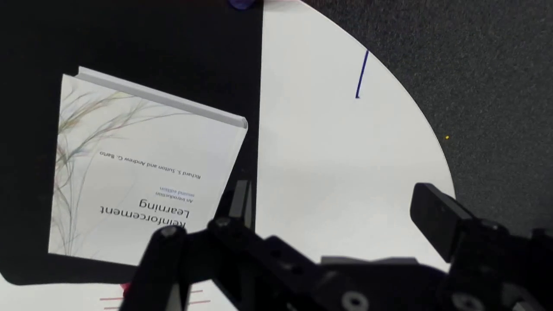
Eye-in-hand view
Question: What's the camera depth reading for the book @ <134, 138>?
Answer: 12.5 in.

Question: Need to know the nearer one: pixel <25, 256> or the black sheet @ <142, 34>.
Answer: The black sheet @ <142, 34>.

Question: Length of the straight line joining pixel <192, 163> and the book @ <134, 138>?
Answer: 2.6 in.

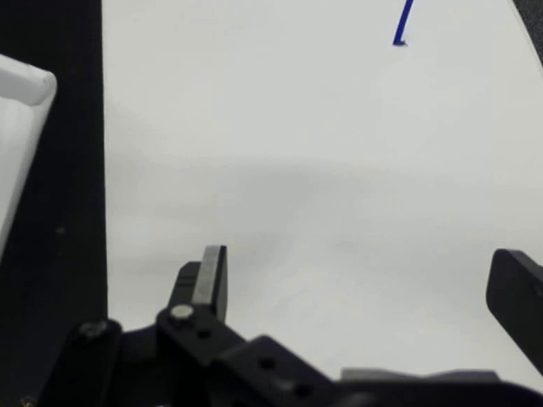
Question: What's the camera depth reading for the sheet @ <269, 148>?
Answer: 8.9 in.

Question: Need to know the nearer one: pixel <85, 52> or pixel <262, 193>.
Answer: Pixel <85, 52>.

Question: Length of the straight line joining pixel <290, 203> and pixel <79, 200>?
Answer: 4.0 in.

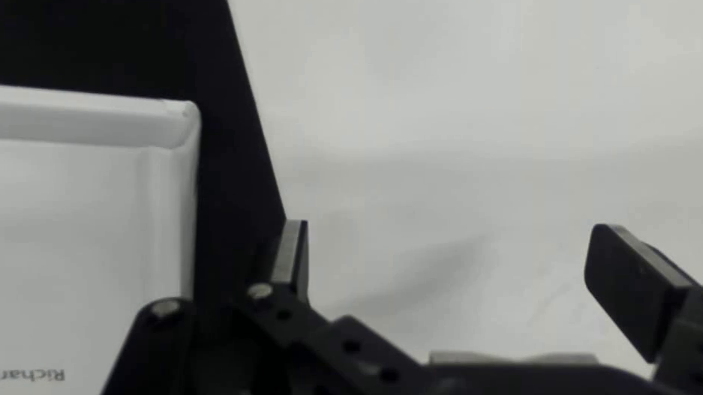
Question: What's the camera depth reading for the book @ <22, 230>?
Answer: 5.1 in.

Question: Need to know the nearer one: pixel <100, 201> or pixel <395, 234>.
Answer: Pixel <100, 201>.

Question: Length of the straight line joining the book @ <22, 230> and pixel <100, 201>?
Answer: 0.8 in.

